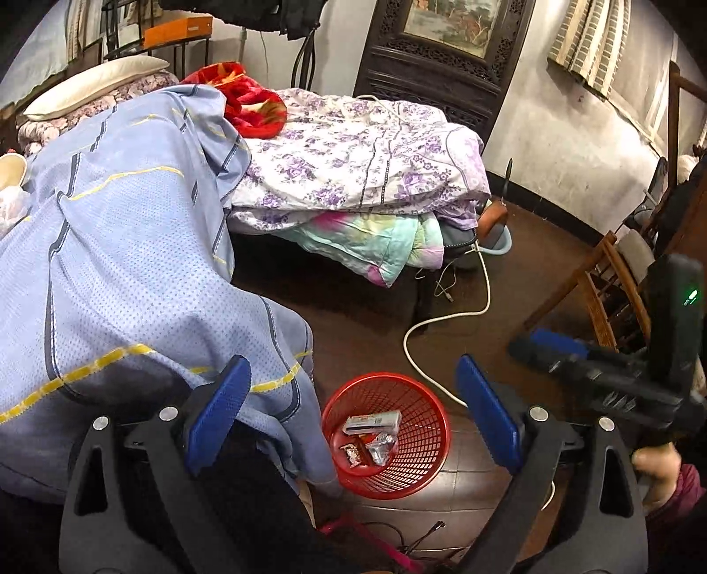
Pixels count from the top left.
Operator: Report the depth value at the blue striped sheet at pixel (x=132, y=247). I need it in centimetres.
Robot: 9.2 centimetres.
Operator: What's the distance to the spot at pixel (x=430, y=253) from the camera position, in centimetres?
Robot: 46.6 centimetres.
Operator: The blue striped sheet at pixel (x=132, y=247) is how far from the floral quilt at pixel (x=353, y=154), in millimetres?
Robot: 446 millimetres.
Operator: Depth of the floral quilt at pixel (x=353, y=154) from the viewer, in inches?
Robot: 18.3 inches.
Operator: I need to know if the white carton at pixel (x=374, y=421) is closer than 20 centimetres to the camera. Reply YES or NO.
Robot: NO.
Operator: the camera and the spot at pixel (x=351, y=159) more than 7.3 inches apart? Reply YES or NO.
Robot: YES.
